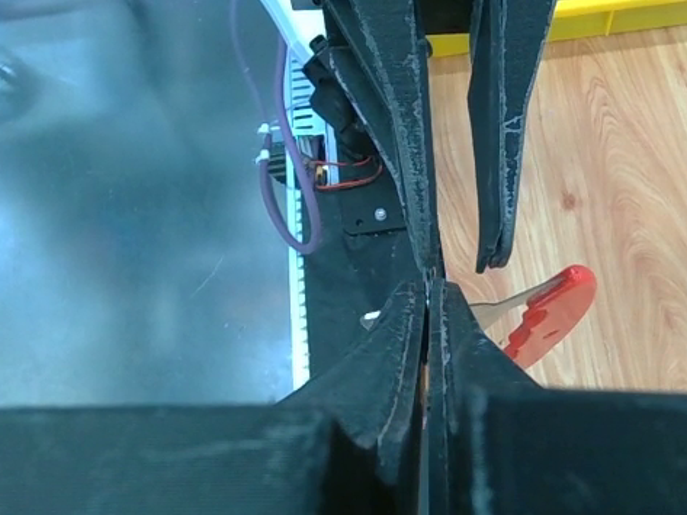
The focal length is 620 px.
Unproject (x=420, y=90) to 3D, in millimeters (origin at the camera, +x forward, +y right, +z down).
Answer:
(141, 18, -39)

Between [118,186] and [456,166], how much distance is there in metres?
0.318

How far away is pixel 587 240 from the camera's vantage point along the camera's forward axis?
19.86 inches

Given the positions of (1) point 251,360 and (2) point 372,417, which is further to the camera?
(1) point 251,360

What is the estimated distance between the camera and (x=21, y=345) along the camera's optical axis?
575mm

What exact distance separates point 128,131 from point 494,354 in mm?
605

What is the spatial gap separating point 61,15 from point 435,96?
431 mm

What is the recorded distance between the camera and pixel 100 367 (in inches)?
21.73

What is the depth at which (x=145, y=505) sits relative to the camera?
0.110 feet

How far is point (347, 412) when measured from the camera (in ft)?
0.252

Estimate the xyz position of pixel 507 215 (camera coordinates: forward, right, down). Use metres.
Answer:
(0.152, 0.041, -0.011)

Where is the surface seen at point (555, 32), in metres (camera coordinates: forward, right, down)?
(0.563, 0.203, -0.215)

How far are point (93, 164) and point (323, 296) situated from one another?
272 millimetres

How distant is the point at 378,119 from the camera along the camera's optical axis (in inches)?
7.12

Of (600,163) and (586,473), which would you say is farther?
(600,163)

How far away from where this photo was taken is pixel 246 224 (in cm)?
57.3

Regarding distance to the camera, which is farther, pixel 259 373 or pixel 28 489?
pixel 259 373

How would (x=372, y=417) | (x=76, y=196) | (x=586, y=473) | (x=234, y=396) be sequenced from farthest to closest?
(x=76, y=196) → (x=234, y=396) → (x=372, y=417) → (x=586, y=473)

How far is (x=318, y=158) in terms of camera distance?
1.912ft

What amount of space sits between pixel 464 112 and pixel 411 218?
447mm

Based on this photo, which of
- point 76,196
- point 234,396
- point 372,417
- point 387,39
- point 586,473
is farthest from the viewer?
point 76,196

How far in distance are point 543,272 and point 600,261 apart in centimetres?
4.8

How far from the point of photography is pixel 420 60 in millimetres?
141
